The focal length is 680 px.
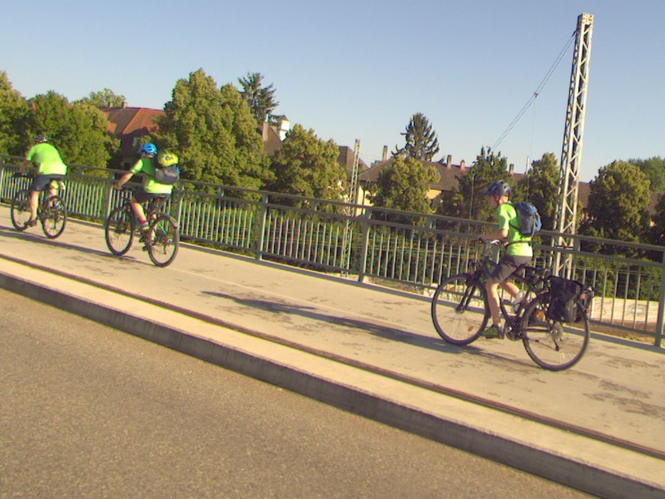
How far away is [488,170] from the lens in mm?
66356

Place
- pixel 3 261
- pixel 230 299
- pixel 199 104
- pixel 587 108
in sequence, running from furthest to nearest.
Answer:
pixel 199 104
pixel 587 108
pixel 3 261
pixel 230 299

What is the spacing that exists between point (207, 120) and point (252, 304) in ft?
220

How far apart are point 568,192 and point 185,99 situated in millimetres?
59882

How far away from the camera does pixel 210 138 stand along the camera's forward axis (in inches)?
2854

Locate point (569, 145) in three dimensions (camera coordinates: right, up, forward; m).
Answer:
(6.92, 2.92, 19.09)

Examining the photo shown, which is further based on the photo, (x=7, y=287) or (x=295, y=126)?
(x=295, y=126)

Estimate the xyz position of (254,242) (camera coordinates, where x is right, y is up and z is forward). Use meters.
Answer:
(-1.34, 0.13, 12.82)

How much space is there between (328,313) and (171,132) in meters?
67.6

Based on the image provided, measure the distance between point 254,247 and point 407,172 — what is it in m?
65.6

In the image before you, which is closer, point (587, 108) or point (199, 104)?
point (587, 108)

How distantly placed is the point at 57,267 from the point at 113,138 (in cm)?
7203

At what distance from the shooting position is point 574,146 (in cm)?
1945

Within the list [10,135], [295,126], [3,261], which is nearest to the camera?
[3,261]

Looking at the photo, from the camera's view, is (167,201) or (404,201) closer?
(167,201)

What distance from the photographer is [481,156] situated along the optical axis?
2611 inches

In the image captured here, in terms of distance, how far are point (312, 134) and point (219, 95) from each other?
35.0ft

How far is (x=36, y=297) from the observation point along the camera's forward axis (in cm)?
814

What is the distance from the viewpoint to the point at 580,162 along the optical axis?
1917cm

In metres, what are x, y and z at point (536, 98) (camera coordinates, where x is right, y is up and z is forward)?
(7.01, 4.99, 22.56)

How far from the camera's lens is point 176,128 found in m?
74.0

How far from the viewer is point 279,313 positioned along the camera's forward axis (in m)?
7.84

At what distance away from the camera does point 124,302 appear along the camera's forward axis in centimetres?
763
